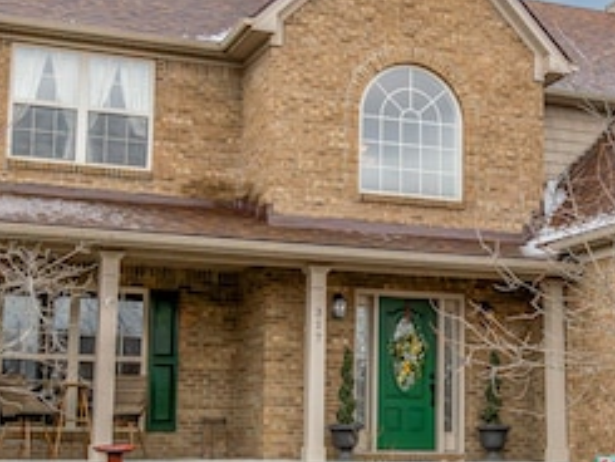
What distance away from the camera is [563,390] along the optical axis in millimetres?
13687

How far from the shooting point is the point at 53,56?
48.9 feet

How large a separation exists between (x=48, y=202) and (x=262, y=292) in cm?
263

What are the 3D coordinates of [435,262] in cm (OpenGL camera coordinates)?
(147, -36, -1339)

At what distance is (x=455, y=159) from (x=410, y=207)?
93cm

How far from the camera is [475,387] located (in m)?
14.6

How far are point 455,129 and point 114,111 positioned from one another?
168 inches

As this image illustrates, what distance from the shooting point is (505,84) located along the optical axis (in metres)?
15.2

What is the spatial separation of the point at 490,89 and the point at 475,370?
11.9 ft

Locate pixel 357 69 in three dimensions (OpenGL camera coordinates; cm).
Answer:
(64, 201, -1471)

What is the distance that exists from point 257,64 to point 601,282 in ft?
22.6

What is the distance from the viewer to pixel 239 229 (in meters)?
13.4

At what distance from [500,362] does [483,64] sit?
3.88 meters

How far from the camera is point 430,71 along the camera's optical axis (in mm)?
14939

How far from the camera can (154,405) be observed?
570 inches

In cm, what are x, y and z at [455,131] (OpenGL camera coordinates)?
(190, 127, -1500)

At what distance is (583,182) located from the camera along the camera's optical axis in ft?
50.7

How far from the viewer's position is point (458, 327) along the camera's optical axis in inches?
576
